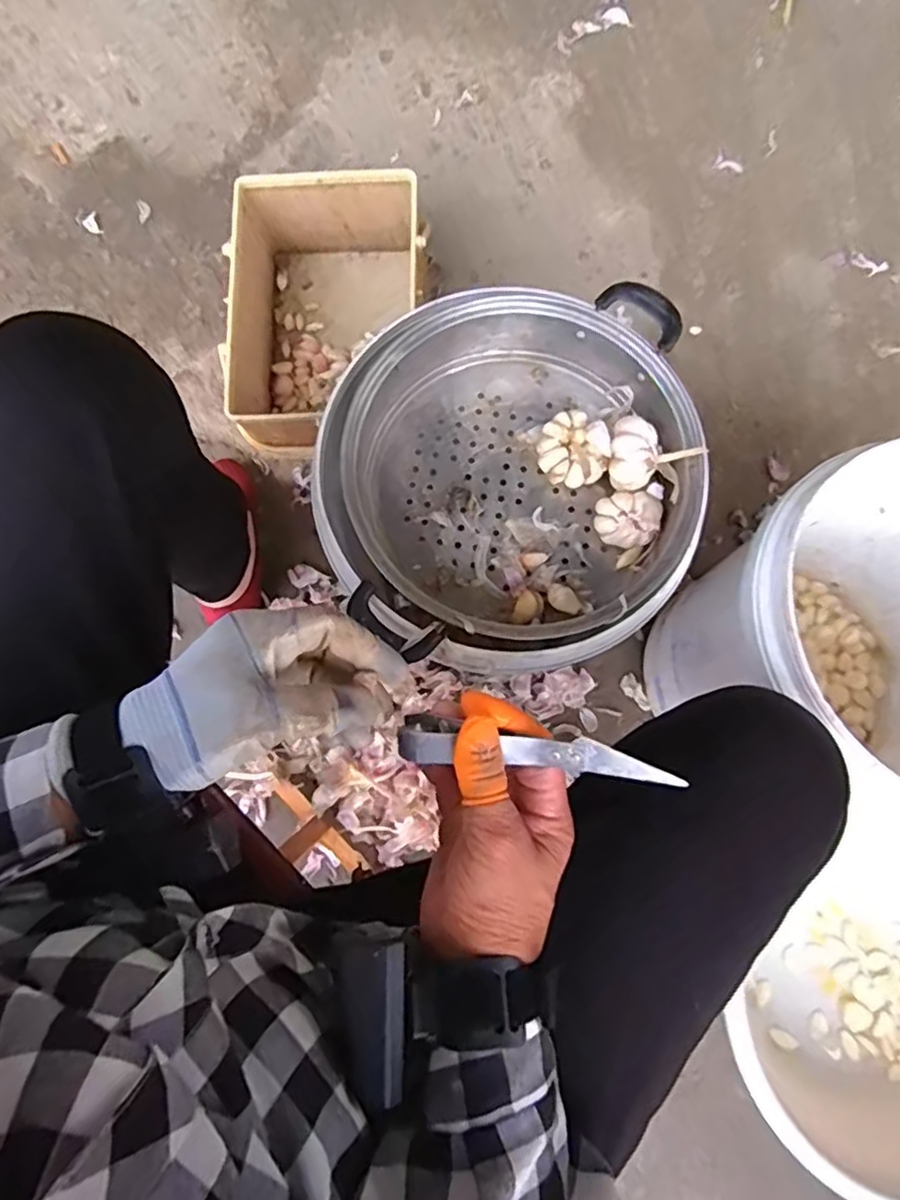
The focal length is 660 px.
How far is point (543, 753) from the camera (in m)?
0.331
